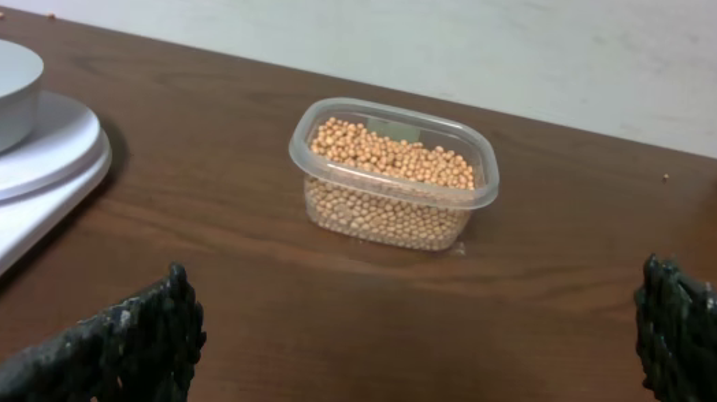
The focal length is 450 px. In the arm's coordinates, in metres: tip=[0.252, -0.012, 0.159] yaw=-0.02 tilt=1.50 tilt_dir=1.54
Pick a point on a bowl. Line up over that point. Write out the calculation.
Bowl: pixel (8, 62)
Where the gripper would land: below the image
Offset right in the image ≈ -0.270 m
Offset up in the image ≈ 0.227 m
Image right, in the arm's axes = (cos(yaw), sin(yaw)) = (cos(-0.02), sin(-0.02)) = (1.000, -0.020)
Image up, in the arm's axes = (-sin(yaw), cos(yaw)) = (0.020, 1.000)
Move = offset right × image right + offset up × image up = -0.270 × (1.000, -0.020) + 0.227 × (0.020, 1.000) = (-0.265, 0.232) m
New position = tip + move = (0.252, -0.012) + (-0.265, 0.232) = (-0.013, 0.220) m
Distance to move = √((-0.265)² + 0.232²) = 0.352 m
Lined up before moving (within 0.02 m)? 0.352 ≥ 0.02, so no
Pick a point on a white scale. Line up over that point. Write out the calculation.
White scale: pixel (45, 174)
Where the gripper would land: below the image
Offset right in the image ≈ -0.213 m
Offset up in the image ≈ 0.170 m
Image right, in the arm's axes = (cos(yaw), sin(yaw)) = (cos(-0.02), sin(-0.02)) = (1.000, -0.020)
Image up, in the arm's axes = (-sin(yaw), cos(yaw)) = (0.020, 1.000)
Move = offset right × image right + offset up × image up = -0.213 × (1.000, -0.020) + 0.170 × (0.020, 1.000) = (-0.210, 0.174) m
New position = tip + move = (0.252, -0.012) + (-0.210, 0.174) = (0.042, 0.162) m
Distance to move = √((-0.210)² + 0.174²) = 0.273 m
Lined up before moving (within 0.02 m)? 0.273 ≥ 0.02, so no
